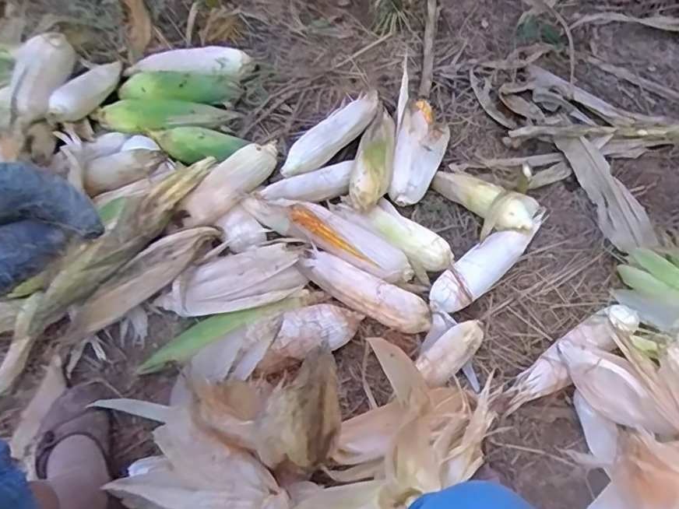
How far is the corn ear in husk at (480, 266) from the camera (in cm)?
83.7
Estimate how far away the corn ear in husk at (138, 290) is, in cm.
77.7
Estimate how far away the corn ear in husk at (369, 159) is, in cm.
89.6
